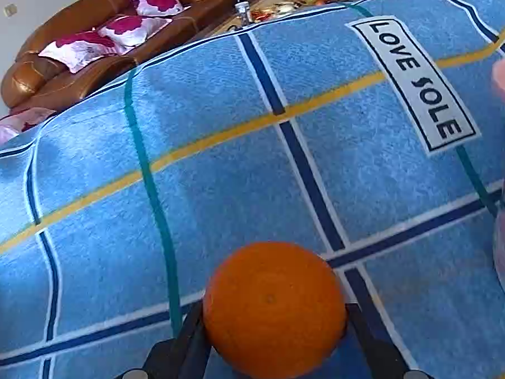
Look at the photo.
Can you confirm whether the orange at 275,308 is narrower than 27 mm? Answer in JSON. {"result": false}
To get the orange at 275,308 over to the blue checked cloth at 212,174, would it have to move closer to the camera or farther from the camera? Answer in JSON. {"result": "farther"}
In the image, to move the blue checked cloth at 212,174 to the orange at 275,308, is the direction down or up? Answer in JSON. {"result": "down"}
